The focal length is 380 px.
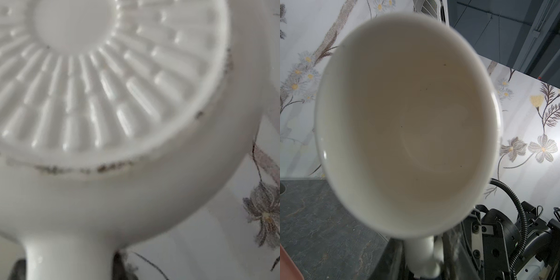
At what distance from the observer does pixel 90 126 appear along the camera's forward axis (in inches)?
3.05

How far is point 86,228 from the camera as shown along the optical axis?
0.077 m

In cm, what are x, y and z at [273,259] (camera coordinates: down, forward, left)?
(18.4, 77.8, -22.0)

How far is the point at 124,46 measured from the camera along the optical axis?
8.4 centimetres

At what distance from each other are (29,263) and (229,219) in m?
0.712

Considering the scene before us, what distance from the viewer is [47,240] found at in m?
0.077

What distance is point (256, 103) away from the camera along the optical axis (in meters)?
0.090

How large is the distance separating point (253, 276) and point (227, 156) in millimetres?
733

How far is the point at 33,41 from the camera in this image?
0.082 meters

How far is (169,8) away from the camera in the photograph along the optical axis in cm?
8.7

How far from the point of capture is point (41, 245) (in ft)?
0.255

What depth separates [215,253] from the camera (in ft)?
2.479

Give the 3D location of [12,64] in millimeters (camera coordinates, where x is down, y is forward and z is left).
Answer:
(-15, 79, 28)

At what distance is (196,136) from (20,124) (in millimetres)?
35

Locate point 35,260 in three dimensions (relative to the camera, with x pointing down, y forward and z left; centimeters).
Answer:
(2.1, 7.8, 2.1)

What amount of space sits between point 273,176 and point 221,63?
0.736 metres
